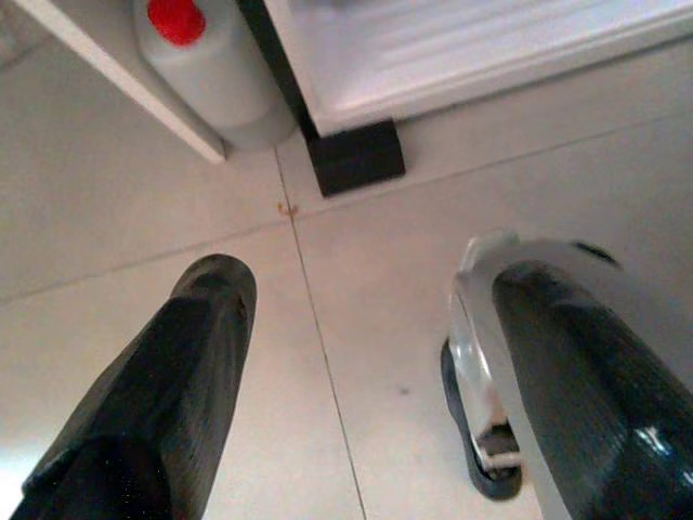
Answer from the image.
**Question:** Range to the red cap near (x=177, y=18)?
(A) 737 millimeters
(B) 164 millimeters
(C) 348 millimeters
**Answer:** C

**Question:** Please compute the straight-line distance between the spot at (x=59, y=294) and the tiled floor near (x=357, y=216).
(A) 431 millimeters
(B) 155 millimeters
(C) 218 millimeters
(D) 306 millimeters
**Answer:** A

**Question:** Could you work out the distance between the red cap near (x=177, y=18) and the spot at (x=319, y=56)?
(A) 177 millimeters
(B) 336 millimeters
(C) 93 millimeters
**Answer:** A

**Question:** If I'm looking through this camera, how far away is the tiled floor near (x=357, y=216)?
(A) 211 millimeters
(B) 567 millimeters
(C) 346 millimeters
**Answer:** B

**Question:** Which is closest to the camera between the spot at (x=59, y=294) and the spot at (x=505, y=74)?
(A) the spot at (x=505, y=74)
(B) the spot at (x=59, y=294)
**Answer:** A

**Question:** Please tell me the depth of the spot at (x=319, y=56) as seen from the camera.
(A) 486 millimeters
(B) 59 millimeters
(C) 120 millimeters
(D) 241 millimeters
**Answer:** A

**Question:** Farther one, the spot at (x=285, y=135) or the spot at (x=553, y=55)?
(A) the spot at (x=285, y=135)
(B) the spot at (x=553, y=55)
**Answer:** A

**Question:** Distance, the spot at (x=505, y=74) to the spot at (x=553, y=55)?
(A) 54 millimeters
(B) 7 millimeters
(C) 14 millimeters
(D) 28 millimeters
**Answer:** A

